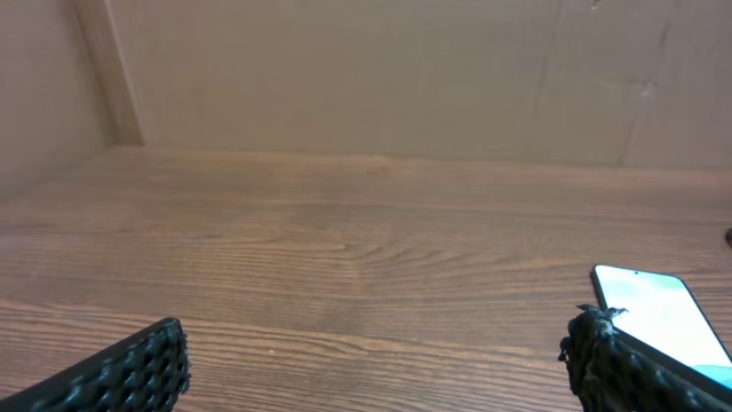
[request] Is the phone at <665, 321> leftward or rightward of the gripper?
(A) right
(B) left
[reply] (A) right
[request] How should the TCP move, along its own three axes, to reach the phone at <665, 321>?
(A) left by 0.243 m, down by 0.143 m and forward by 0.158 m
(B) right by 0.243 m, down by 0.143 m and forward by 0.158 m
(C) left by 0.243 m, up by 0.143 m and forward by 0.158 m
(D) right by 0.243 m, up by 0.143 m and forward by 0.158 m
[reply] (B) right by 0.243 m, down by 0.143 m and forward by 0.158 m
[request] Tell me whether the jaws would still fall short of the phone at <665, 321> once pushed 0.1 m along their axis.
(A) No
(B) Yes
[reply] (B) Yes
